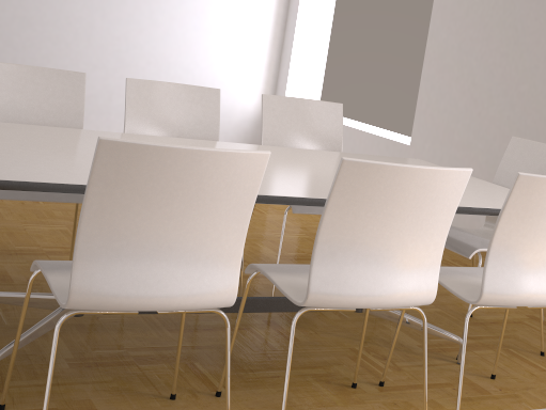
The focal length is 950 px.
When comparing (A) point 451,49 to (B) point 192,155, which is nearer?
(B) point 192,155

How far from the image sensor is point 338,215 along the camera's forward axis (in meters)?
2.80

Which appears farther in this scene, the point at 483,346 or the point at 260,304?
the point at 483,346

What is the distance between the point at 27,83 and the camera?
170 inches

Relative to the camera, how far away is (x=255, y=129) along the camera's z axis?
9679mm

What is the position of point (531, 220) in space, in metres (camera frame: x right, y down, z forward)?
(0.86, 0.05, 3.11)

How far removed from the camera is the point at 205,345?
3.80m

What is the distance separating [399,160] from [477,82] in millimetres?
2385

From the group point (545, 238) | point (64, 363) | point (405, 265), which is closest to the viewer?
point (405, 265)

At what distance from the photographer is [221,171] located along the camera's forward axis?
254cm

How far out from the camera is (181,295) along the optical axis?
8.67 ft

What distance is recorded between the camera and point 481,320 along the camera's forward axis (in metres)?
4.67

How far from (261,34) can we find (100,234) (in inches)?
282

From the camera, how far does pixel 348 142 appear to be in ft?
27.3

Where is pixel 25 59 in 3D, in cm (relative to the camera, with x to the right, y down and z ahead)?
(-219, -130, 858)

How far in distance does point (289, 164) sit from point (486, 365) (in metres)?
1.19

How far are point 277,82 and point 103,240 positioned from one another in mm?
7263

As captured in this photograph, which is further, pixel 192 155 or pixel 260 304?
pixel 260 304

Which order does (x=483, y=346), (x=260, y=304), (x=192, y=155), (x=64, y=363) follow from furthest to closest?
1. (x=483, y=346)
2. (x=260, y=304)
3. (x=64, y=363)
4. (x=192, y=155)

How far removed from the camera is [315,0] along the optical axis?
9.37 meters

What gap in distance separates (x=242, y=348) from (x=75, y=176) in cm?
119

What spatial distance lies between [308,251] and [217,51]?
4.15m

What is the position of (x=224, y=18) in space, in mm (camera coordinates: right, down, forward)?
(-472, -1827, 9263)
